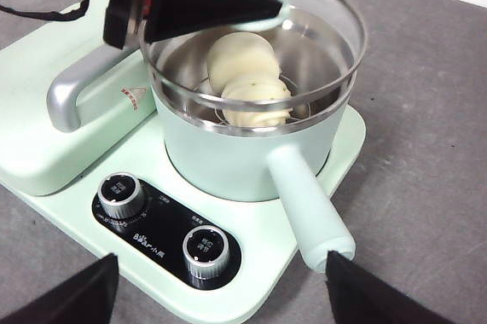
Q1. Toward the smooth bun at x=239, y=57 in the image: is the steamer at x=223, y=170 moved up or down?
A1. up

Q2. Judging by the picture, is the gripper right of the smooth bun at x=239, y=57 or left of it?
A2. left

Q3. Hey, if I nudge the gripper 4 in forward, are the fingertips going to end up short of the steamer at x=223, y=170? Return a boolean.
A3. true

